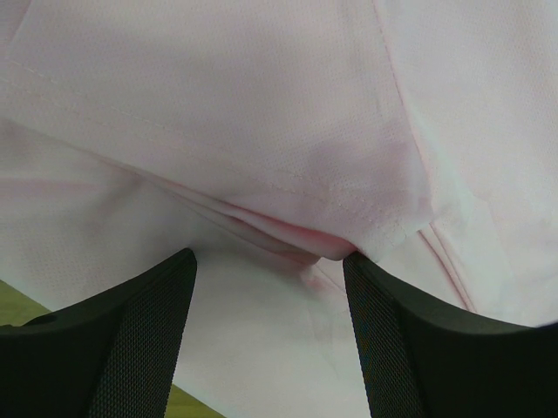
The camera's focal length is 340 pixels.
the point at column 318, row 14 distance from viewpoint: 0.129 m
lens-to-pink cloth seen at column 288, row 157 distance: 0.139 m
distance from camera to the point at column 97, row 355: 0.073 m
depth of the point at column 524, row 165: 0.170 m
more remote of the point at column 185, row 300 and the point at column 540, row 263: The point at column 540, row 263
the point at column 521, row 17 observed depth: 0.146 m
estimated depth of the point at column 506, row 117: 0.163 m
